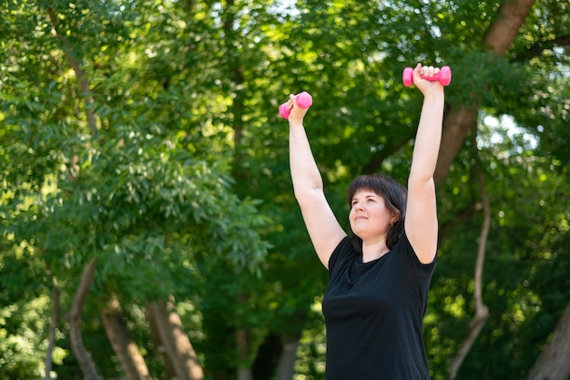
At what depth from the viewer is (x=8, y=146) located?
38.8ft

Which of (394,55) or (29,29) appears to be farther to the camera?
(394,55)

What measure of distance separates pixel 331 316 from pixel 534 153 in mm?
14154

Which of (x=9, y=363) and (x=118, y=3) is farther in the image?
(x=9, y=363)

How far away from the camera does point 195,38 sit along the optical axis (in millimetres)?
15723

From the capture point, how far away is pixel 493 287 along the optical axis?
22.3m

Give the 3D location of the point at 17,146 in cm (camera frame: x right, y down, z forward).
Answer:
(-201, -33, 1161)

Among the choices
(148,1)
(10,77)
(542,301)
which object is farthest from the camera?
(542,301)

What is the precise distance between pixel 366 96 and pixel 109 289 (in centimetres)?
354

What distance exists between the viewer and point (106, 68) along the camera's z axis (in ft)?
44.4

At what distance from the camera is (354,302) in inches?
154

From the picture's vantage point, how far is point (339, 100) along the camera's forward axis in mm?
17015

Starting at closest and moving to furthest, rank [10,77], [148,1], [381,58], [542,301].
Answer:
[10,77] → [148,1] → [381,58] → [542,301]

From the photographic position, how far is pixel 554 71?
17.1 m

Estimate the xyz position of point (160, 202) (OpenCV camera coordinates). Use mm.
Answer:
(-855, 88, 10604)

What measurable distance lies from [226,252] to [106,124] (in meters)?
1.82

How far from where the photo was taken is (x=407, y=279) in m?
3.93

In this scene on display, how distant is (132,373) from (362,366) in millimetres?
15843

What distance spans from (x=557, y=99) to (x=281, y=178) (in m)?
3.23

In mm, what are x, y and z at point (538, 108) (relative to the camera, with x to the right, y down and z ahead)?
(2699, -862, 16397)

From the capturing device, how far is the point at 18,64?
40.2ft

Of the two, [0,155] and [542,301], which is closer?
[0,155]

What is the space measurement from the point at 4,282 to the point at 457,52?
4676 millimetres
